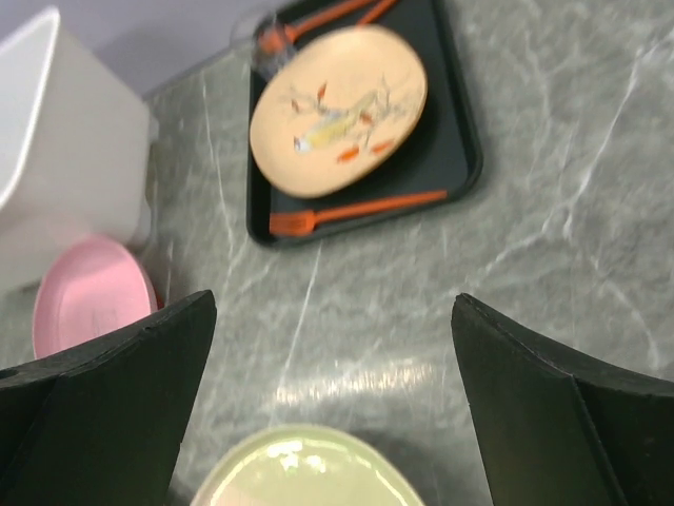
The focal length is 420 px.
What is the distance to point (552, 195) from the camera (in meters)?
0.334

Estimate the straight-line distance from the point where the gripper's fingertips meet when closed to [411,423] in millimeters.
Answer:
216

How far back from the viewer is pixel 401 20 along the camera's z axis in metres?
0.466

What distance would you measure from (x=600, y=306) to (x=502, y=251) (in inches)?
3.13

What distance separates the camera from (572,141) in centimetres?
34.1

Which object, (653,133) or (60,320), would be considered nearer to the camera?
(653,133)

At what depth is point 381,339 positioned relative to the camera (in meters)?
0.354

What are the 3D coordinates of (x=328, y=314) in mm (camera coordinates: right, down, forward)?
(-16, 59, 385)

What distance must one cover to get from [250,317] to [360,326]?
0.124m

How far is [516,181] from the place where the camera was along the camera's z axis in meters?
0.350

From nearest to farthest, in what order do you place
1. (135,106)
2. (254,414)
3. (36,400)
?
(36,400)
(254,414)
(135,106)

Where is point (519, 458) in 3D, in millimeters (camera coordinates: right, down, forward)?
(38, 45, 90)

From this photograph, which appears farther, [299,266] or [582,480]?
[299,266]

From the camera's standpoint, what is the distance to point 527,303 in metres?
0.315

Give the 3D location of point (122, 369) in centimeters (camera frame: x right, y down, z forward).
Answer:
(-4.8, 2.6, 8.9)

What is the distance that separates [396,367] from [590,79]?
0.296 metres

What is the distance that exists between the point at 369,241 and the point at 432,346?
0.114 meters

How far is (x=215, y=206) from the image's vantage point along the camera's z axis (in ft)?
1.639

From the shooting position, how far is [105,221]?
472 mm

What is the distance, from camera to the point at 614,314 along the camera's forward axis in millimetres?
288

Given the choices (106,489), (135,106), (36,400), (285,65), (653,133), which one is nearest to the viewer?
(36,400)

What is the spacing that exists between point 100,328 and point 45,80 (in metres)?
0.276

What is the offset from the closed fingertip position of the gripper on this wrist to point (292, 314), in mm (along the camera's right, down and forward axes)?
(-46, 43, 252)

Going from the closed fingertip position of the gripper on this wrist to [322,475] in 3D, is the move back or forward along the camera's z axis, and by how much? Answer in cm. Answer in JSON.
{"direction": "forward", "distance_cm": 14.2}

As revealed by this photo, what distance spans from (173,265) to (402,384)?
1.033 ft

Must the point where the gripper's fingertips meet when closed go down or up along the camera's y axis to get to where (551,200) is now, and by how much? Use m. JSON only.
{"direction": "up", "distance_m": 0.059}

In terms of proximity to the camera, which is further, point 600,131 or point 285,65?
point 285,65
